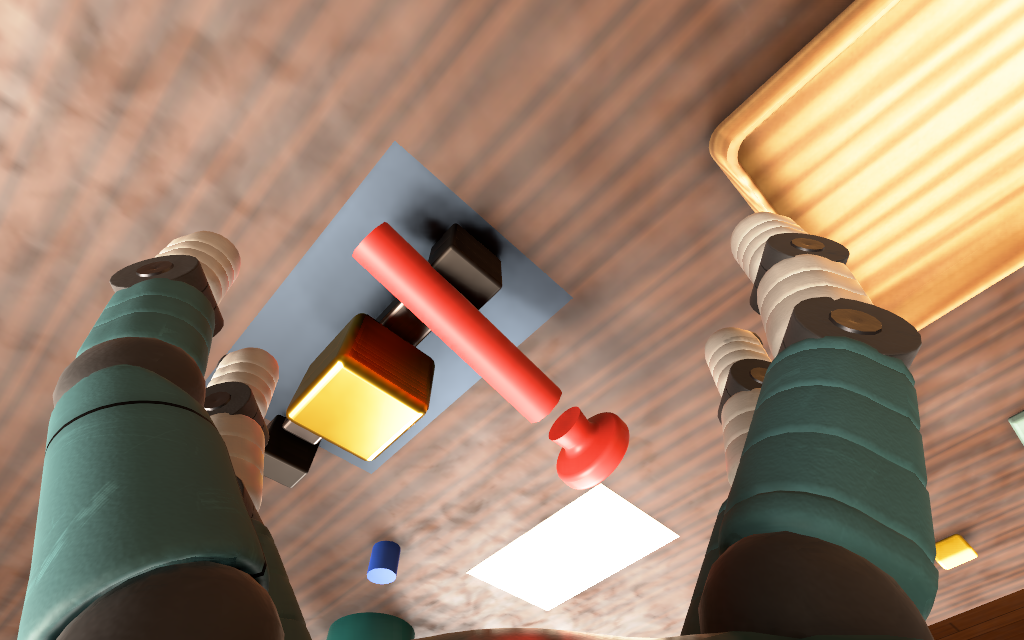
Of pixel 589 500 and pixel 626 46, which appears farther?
pixel 589 500

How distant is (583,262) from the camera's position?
0.246m

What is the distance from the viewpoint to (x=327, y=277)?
0.243 metres

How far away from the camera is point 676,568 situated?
405mm

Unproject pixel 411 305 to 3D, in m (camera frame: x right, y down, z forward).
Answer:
(-0.045, -0.006, 0.207)

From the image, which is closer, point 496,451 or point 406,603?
point 496,451

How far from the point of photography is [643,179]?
0.734ft

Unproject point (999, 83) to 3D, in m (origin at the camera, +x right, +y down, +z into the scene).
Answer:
(0.214, -0.104, 0.205)

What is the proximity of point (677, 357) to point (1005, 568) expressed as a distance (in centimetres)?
43.8

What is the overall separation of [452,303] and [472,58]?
10.3 cm

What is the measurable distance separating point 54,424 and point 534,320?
0.215 meters

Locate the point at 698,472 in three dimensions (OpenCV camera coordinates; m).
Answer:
(0.136, 0.111, 0.339)

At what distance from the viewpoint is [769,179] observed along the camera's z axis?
0.223 metres

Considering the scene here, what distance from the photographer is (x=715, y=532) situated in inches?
3.56

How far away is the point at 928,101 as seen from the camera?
0.207m

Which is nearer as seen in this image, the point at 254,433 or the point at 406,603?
the point at 254,433

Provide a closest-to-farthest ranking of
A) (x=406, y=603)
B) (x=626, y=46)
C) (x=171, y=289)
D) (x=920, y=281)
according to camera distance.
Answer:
(x=171, y=289) < (x=626, y=46) < (x=920, y=281) < (x=406, y=603)

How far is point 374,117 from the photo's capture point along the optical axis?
20.4 cm

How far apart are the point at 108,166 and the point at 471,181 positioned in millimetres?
163

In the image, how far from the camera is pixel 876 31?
0.192m

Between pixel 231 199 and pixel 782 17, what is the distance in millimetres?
254

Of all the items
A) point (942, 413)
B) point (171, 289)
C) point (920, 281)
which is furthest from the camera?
point (942, 413)

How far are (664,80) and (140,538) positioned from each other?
225mm
